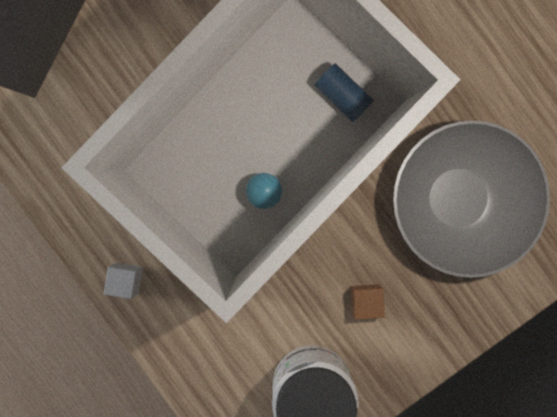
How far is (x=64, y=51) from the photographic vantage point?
0.801 m

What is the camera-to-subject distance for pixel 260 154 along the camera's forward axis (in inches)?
31.59

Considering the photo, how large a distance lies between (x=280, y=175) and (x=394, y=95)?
15.6cm

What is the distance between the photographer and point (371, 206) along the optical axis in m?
0.808

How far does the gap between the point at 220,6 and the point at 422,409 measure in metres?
0.623

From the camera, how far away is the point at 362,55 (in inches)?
30.68

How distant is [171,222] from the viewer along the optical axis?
76.8cm

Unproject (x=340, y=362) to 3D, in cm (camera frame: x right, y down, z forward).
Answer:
(6.6, 16.6, 76.9)

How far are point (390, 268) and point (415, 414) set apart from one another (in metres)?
0.280

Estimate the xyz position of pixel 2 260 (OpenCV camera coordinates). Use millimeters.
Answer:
(-571, 107, 1502)

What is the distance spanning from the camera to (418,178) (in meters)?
0.795

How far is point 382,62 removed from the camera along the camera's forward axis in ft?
2.421

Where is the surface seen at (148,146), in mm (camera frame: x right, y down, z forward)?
(-144, -70, 802)

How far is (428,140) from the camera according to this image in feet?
2.496

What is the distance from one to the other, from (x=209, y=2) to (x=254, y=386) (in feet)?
1.424

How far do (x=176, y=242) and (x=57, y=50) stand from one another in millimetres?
219

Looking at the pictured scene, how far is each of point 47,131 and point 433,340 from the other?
0.492 m

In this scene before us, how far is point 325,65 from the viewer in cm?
79.9
